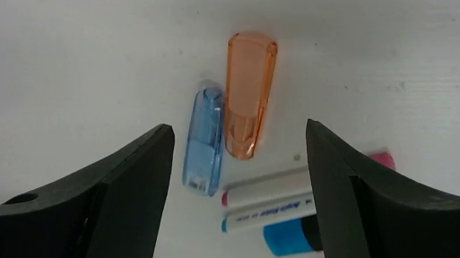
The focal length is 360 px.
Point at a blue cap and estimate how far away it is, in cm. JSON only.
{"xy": [284, 236], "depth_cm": 24.1}
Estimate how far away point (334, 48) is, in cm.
18.7
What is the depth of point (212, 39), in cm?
21.1
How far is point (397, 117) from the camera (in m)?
0.191
